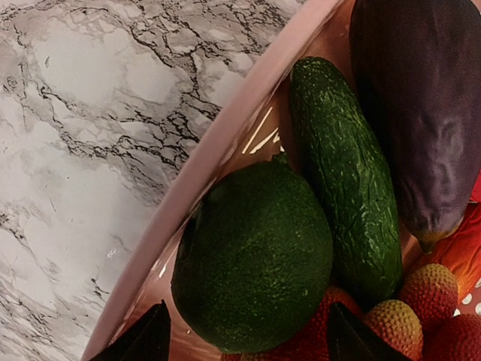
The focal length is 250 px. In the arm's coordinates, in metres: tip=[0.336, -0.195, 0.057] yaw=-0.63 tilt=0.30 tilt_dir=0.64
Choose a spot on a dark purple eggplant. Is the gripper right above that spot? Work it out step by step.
Dark purple eggplant: at (416, 48)
Where the gripper would land: (247, 317)
Gap right in the image ≈ 0.066 m
Gap up in the image ≈ 0.106 m
Image right, in the arm's axes = (cos(yaw), sin(yaw)) = (cos(-0.63), sin(-0.63)) = (0.808, -0.589)
Image up, in the arm's axes = (-sin(yaw), cos(yaw)) = (0.589, 0.808)
Move = gap right × image right + gap up × image up = 0.066 × (0.808, -0.589) + 0.106 × (0.589, 0.808) = (0.116, 0.047) m
Goal = tip + move = (0.336, -0.195) + (0.116, 0.047) = (0.452, -0.148) m
Distance to move = √(0.116² + 0.047²) = 0.125 m
Lined up (within 0.02 m)? 0.125 ≥ 0.02, so no
